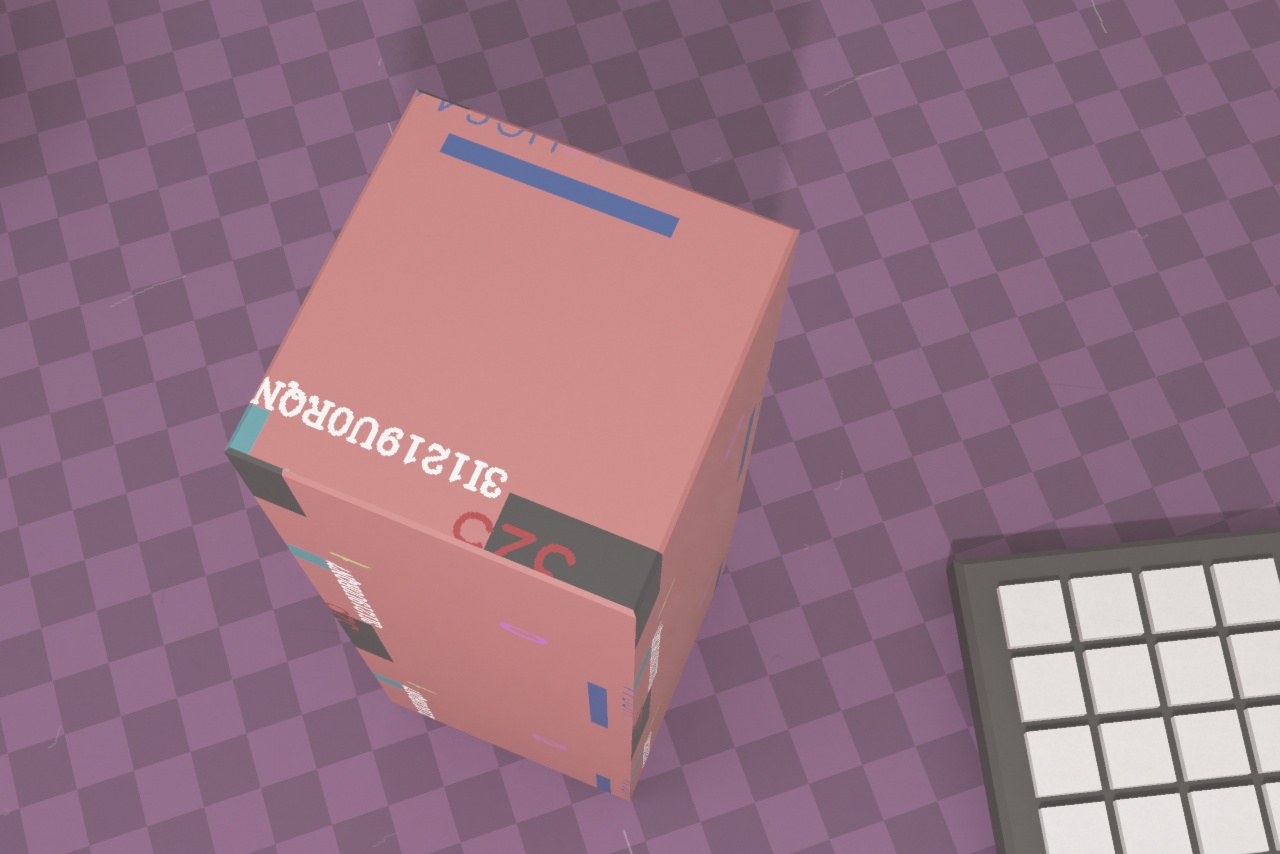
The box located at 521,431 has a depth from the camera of 25 centimetres.
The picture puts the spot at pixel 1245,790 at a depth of 41 centimetres.
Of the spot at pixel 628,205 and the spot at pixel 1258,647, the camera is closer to the spot at pixel 628,205.
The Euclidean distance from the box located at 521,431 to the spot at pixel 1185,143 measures 32 centimetres.
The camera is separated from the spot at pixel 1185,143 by 49 centimetres.
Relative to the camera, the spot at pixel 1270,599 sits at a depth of 43 centimetres.
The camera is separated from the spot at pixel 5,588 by 44 centimetres.
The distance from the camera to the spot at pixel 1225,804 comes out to 41 centimetres.
